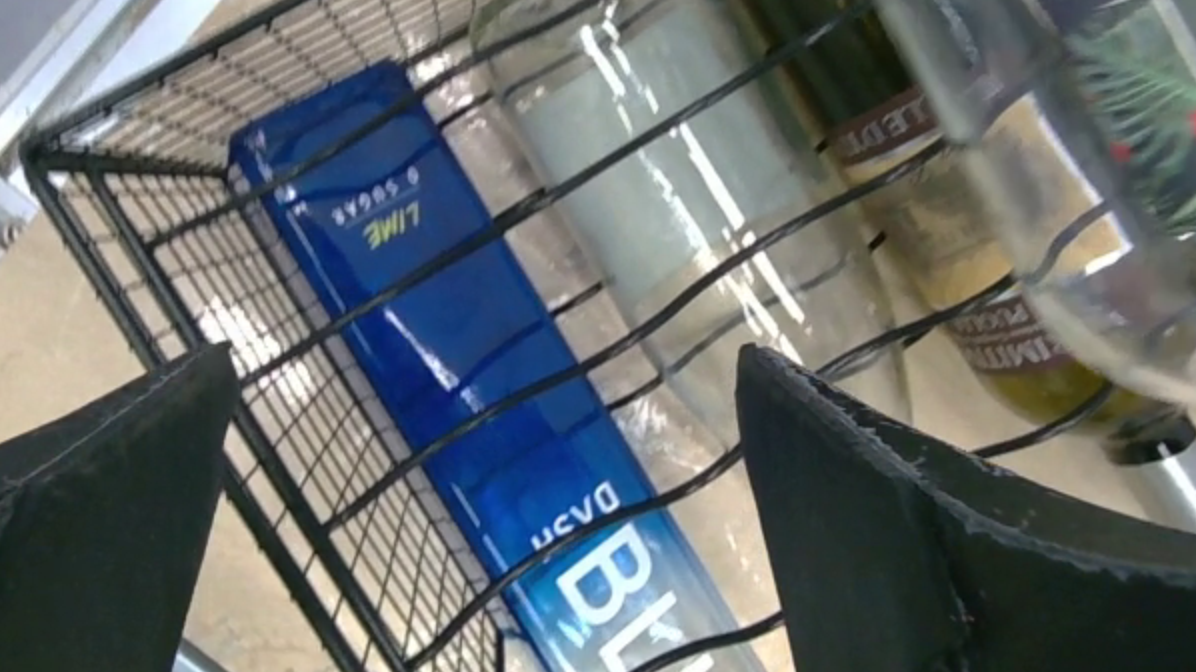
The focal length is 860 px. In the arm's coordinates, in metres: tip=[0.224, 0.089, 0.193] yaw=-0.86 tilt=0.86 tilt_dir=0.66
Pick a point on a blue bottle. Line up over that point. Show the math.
Blue bottle: at (463, 341)
Going straight down, the gripper lands at: (477, 303)
Gap right in the image ≈ -0.005 m
Gap up in the image ≈ -0.012 m
Image right, in the arm's axes = (cos(yaw), sin(yaw)) = (cos(-0.86), sin(-0.86)) = (0.652, -0.758)
Image up, in the arm's axes = (-sin(yaw), cos(yaw)) = (0.758, 0.652)
Move = gap right · image right + gap up · image up = -0.005 · (0.652, -0.758) + (-0.012) · (0.758, 0.652) = (-0.012, -0.004) m
Target = tip + move = (0.224, 0.089) + (-0.012, -0.004) = (0.212, 0.085) m
Length of the move = √((-0.012)² + (-0.004)²) = 0.013 m
Lined up already (within 0.02 m)? 0.013 < 0.02, so yes
